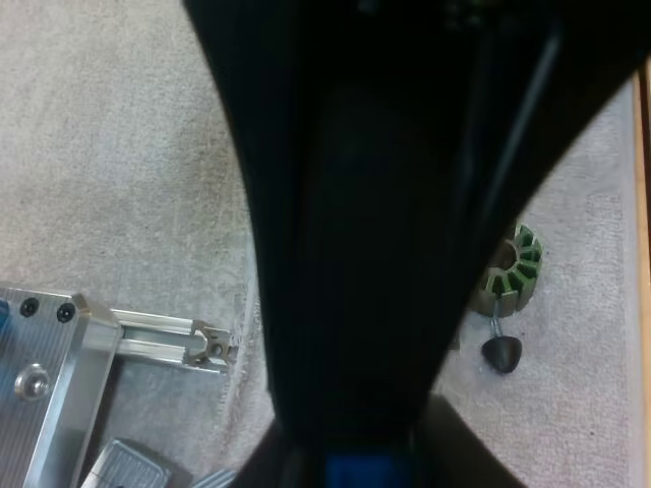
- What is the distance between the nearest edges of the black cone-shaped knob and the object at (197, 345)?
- 0.134 m.
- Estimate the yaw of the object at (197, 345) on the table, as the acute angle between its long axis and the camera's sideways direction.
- 10°.
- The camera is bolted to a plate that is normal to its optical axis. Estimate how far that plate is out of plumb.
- 65°.
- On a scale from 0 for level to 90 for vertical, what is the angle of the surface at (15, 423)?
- 1°.
